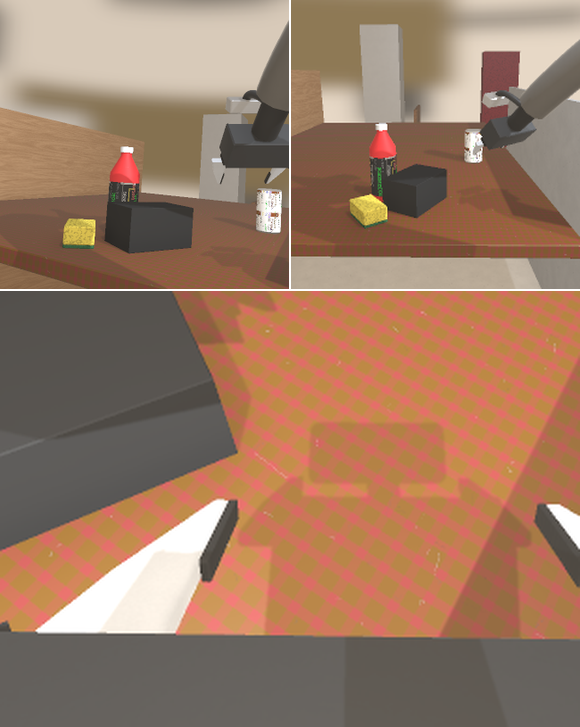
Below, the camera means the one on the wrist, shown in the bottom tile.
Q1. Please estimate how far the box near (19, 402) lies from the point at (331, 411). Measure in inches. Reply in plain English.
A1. The direct distance between the box near (19, 402) and the point at (331, 411) works out to 6.6 inches.

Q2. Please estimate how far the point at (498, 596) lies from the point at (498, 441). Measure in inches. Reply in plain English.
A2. The direct distance between the point at (498, 596) and the point at (498, 441) works out to 3.9 inches.

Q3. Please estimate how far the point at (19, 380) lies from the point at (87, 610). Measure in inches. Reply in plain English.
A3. The direct distance between the point at (19, 380) and the point at (87, 610) works out to 6.5 inches.

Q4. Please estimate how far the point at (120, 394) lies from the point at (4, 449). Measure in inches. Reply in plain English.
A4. The direct distance between the point at (120, 394) and the point at (4, 449) works out to 1.9 inches.

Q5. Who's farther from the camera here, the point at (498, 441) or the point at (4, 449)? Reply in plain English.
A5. Of the point at (498, 441) and the point at (4, 449), the more distant from the viewpoint is the point at (498, 441).

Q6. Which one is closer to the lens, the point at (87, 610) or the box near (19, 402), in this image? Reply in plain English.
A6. Between the point at (87, 610) and the box near (19, 402), the one more in the foreground is the point at (87, 610).

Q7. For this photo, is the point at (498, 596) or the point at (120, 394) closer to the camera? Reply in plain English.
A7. Weighing the point at (498, 596) against the point at (120, 394) for camera distance, the nearer is the point at (120, 394).

